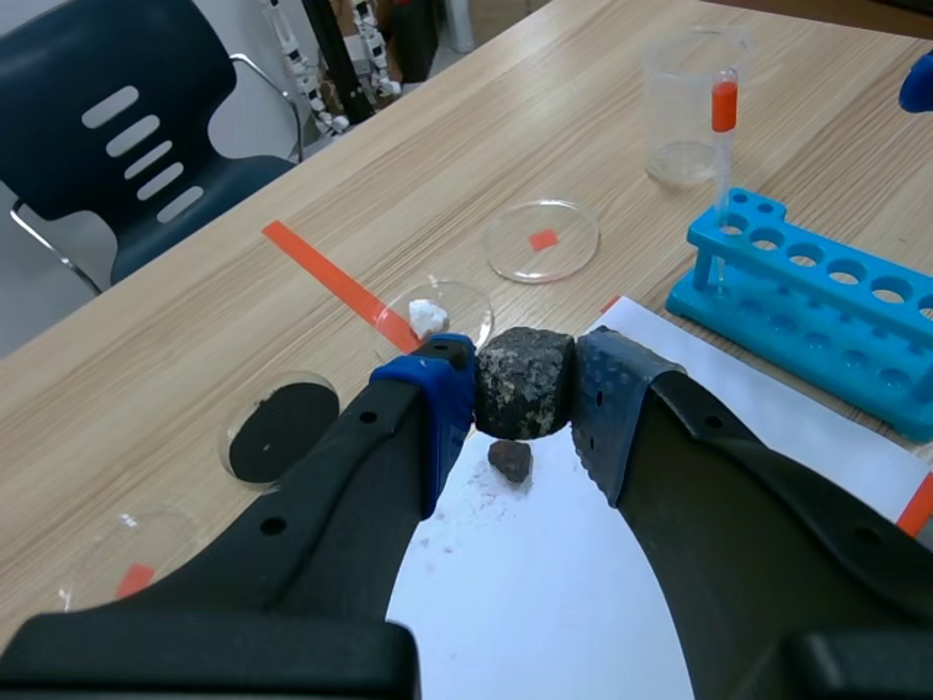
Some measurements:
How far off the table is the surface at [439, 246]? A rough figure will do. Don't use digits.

Zero centimetres.

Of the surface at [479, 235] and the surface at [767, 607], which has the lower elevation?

The surface at [479, 235].

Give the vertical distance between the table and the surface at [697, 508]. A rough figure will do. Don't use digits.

Twenty-two centimetres.

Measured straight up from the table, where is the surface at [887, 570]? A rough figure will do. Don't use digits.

Twenty-four centimetres.

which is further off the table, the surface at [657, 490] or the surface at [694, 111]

The surface at [657, 490].

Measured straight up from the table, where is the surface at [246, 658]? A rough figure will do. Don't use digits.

Twenty-six centimetres.

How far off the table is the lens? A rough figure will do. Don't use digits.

Thirty-one centimetres.

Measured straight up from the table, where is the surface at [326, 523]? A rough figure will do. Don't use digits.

Twenty-four centimetres.

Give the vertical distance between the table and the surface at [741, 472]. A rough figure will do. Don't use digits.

Twenty-three centimetres.

